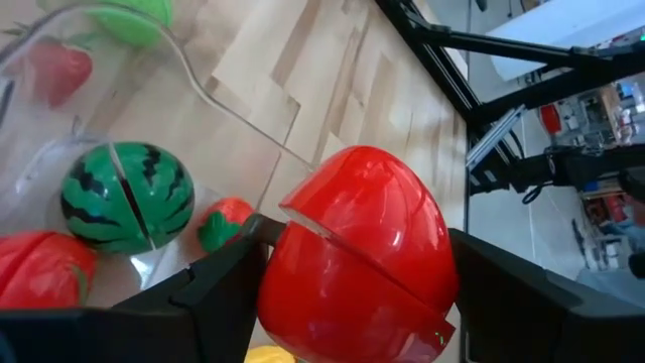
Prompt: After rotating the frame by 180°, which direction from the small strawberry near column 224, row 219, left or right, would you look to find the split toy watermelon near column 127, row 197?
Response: right

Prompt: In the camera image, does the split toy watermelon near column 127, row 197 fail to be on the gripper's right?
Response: yes

